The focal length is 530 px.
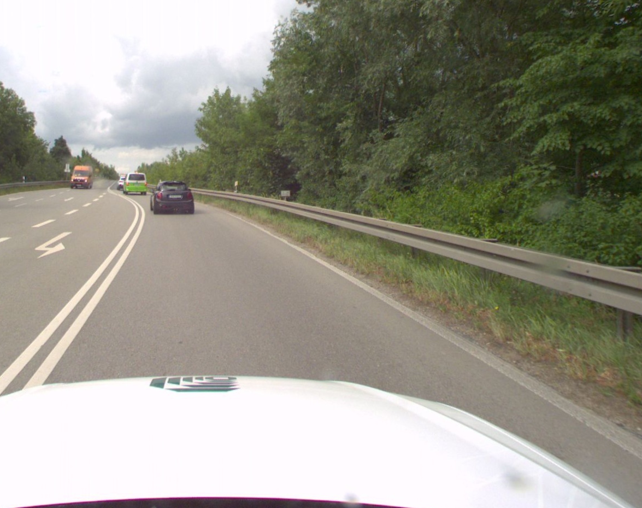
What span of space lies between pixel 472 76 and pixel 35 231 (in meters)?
12.8

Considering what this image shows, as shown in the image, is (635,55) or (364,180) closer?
(635,55)

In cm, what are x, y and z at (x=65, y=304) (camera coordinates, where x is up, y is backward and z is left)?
(-63, -593, 303)

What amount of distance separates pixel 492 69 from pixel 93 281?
11.1 meters

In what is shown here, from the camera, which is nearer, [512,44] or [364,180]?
[512,44]

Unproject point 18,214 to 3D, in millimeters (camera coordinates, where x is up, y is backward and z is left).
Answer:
(1492, -20658, 13043)

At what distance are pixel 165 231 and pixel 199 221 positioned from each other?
10.6 feet

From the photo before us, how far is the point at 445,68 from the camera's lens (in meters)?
14.8

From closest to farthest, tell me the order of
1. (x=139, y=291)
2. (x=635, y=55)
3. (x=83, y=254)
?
(x=139, y=291) < (x=83, y=254) < (x=635, y=55)

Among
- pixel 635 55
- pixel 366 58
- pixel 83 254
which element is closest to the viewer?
pixel 83 254

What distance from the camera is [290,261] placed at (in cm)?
953

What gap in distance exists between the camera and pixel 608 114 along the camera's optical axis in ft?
35.7

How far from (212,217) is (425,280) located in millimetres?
13137

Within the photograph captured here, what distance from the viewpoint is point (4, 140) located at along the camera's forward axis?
58.3 m

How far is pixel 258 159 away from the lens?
26.7m

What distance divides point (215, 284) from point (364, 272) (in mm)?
2354

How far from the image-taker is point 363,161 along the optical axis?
19824mm

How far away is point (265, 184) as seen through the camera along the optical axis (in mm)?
26752

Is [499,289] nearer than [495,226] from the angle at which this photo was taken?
Yes

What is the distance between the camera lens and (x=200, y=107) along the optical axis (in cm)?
4007

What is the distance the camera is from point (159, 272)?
8172 millimetres

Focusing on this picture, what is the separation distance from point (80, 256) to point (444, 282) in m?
6.37

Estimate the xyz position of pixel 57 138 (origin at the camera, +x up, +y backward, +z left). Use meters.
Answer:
(15.80, -68.24, 37.53)
